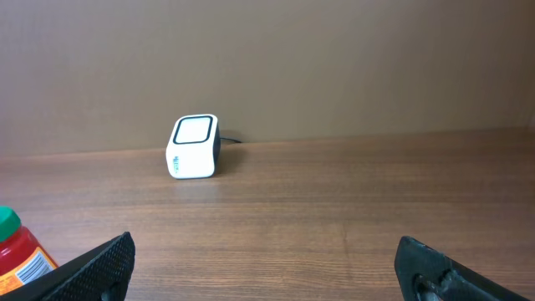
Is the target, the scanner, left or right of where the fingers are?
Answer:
Left.
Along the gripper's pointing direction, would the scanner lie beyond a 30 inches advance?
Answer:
No.
